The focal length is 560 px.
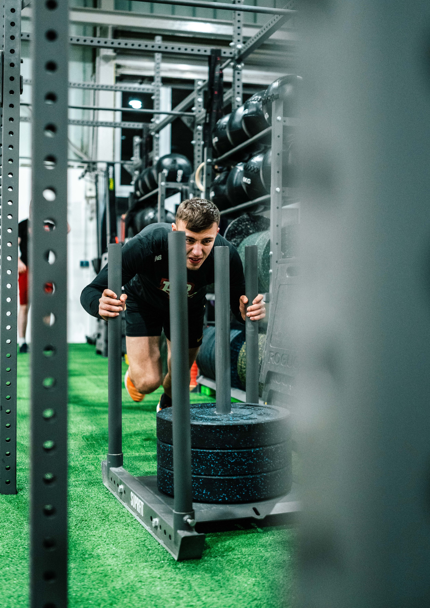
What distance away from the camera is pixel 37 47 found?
2.29ft

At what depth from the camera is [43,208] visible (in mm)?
712

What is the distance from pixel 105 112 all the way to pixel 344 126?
8932mm

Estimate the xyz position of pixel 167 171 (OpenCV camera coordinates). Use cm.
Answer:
(-49, -137, 581)

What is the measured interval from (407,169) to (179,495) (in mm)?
1180

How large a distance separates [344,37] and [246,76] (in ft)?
30.4

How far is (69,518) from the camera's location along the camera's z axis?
5.62 ft

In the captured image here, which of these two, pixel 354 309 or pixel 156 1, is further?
pixel 156 1

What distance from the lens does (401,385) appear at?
44 centimetres

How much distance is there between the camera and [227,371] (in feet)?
5.67

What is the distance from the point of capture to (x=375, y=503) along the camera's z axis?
0.44 meters

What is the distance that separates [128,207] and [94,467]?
246 inches

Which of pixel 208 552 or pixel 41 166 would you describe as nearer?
pixel 41 166

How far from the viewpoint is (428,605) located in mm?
457

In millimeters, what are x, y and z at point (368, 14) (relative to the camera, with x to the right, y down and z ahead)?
(116, -219, 424)

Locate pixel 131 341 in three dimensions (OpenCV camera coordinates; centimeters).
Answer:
(-43, 19, 288)

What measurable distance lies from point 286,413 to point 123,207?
763cm

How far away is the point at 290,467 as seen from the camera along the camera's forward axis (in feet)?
6.01

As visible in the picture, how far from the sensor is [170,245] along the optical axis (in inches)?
55.1

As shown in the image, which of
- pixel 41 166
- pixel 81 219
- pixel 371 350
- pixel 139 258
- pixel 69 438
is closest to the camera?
pixel 371 350

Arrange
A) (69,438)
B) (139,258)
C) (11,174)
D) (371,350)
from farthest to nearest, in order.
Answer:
(69,438), (139,258), (11,174), (371,350)

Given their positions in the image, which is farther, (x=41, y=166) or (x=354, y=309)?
(x=41, y=166)

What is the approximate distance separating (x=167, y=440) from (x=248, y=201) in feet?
7.94
